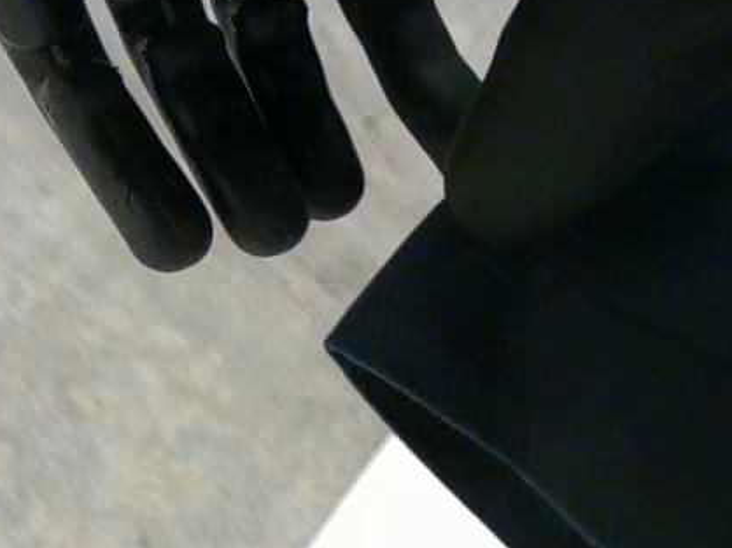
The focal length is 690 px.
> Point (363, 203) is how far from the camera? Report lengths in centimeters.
It's about 53.9 cm away.
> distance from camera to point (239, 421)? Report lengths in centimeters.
49.8 cm from the camera.
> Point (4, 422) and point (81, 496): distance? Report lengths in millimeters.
Estimated: 71 mm.
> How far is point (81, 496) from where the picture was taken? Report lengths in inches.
That's 18.1 in.
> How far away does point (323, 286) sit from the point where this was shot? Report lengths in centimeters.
Approximately 52.5 cm.
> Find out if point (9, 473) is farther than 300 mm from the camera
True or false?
True
